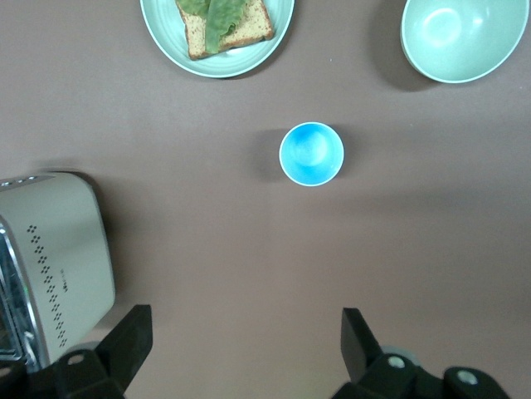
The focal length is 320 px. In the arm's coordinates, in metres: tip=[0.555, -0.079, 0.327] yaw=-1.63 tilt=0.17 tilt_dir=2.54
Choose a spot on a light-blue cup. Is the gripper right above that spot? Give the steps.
Light-blue cup: at (312, 153)
Where the gripper would land: (280, 193)
Gap right in the image ≈ 0.047 m
Gap up in the image ≈ 0.059 m
Image right, in the arm's axes = (cos(yaw), sin(yaw)) = (cos(-1.63), sin(-1.63)) = (-0.059, -0.998)
Image up, in the arm's axes = (-sin(yaw), cos(yaw)) = (0.998, -0.059)
Move = gap right * image right + gap up * image up = 0.047 * (-0.059, -0.998) + 0.059 * (0.998, -0.059) = (0.056, -0.050) m
Target = tip + move = (0.555, -0.079) + (0.056, -0.050) = (0.611, -0.129) m
Length of the move = sqrt(0.056^2 + (-0.050)^2) = 0.075 m
Lined up (within 0.02 m)? 0.075 >= 0.02, so no
